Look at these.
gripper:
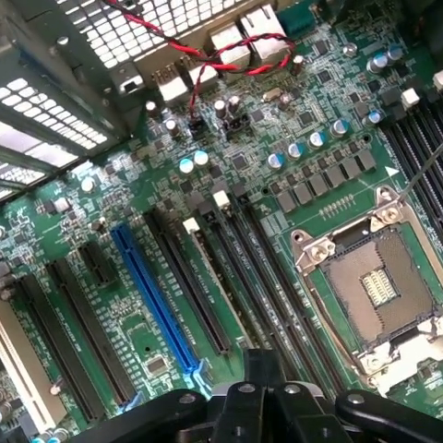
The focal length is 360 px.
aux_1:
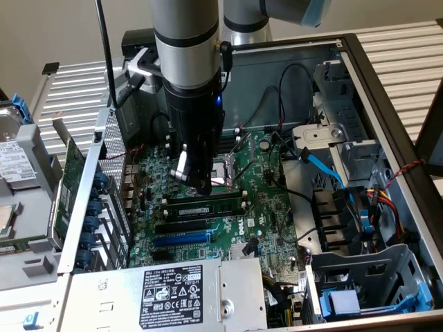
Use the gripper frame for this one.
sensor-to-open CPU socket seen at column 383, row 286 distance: 21.1cm
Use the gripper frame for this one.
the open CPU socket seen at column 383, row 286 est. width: 7.9cm
